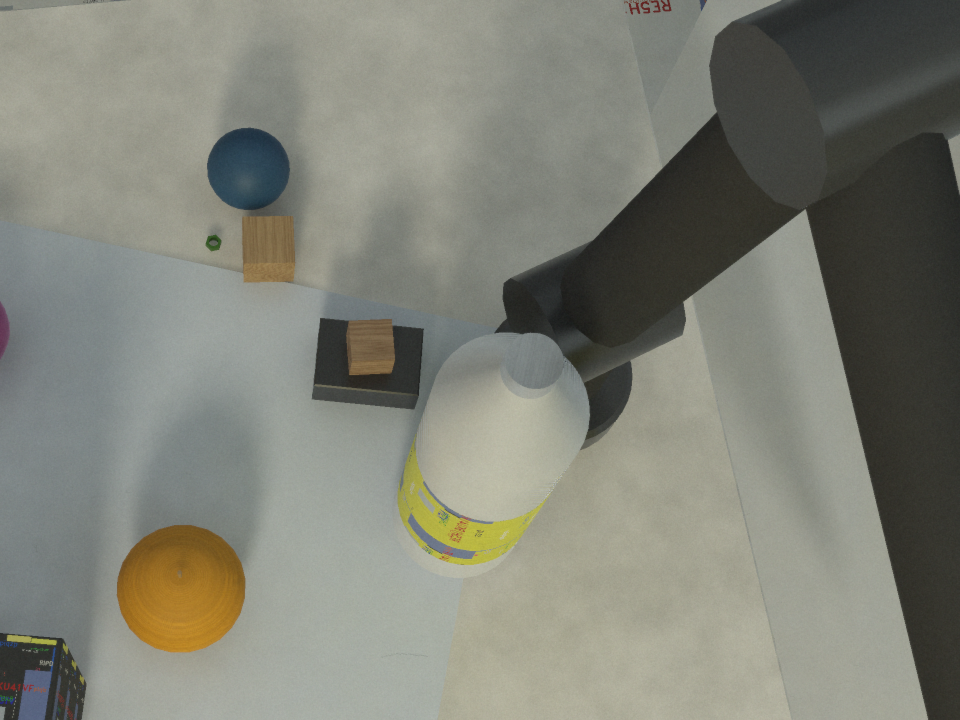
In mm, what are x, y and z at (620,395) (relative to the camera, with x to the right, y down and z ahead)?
(95, 24, 1152)

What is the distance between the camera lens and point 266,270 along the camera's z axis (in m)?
1.162

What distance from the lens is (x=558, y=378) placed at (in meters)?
0.855

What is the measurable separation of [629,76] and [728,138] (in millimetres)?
591

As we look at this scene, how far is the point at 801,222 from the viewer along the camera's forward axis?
50.67 inches

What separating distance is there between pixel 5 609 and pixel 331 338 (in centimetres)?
27.2

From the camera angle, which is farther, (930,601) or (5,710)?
(5,710)

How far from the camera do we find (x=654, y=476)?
117.5 centimetres

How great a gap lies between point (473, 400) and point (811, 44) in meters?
0.320

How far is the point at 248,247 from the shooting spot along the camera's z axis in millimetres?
1152

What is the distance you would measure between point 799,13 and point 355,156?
0.618 meters

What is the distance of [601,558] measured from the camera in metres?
1.151

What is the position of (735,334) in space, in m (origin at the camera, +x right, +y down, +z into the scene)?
(0.219, -0.022, 1.464)

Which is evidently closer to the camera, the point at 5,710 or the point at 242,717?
the point at 5,710

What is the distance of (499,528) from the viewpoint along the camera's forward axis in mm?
1006

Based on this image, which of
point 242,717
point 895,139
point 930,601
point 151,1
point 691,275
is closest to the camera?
point 895,139

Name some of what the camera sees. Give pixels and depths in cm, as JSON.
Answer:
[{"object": "block", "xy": [367, 385], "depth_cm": 113.4}]

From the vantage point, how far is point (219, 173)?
115.7cm
